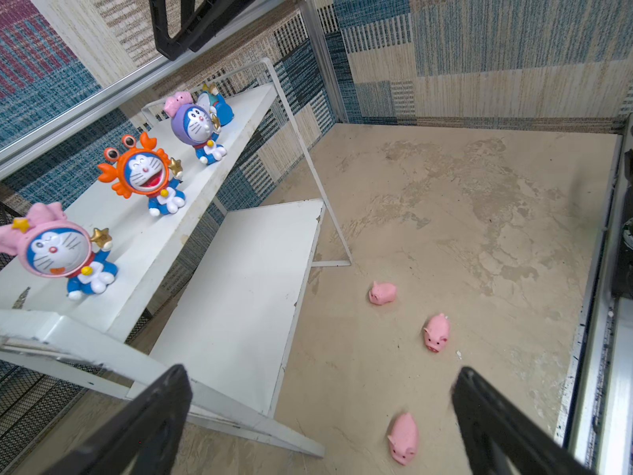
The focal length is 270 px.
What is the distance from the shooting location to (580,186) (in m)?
0.450

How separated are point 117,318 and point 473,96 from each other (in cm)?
81.0

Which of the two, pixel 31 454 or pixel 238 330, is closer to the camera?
pixel 238 330

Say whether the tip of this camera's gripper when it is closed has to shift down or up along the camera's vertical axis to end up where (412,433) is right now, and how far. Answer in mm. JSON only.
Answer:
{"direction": "down", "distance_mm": 170}

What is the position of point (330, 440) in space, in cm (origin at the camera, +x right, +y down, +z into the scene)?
(1.9, 25.6, 36.7)

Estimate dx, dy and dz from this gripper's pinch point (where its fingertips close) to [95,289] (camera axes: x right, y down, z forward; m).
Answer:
(-0.129, -0.020, 0.062)

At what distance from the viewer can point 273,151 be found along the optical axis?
81.0 centimetres

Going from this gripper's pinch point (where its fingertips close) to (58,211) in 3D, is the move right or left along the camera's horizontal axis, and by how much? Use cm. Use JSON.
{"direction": "left", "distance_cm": 14.4}

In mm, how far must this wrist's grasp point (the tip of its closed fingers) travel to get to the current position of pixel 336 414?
342

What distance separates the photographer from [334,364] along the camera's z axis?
424mm

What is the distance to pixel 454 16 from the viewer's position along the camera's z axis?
0.564 meters

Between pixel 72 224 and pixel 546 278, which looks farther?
pixel 546 278

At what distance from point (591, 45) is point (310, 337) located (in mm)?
720

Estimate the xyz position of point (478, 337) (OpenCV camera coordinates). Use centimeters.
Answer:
(22.9, 13.1, 37.2)

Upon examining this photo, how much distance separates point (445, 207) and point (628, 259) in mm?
258

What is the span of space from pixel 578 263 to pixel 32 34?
2.936ft

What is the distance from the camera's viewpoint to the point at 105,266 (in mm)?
166

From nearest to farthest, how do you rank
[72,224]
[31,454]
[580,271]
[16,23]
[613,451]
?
[72,224], [613,451], [580,271], [16,23], [31,454]

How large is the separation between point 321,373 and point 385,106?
748 millimetres

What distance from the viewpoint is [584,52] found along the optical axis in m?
0.480

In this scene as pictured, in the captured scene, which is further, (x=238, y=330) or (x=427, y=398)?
(x=427, y=398)

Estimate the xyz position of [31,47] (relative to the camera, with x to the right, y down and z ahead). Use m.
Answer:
(-0.447, -0.280, 0.422)

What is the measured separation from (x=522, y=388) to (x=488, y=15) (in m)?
0.645

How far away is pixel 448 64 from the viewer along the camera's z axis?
63.9cm

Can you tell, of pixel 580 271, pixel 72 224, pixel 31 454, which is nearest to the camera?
pixel 72 224

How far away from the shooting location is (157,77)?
1.672 feet

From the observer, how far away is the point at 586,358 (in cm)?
32.0
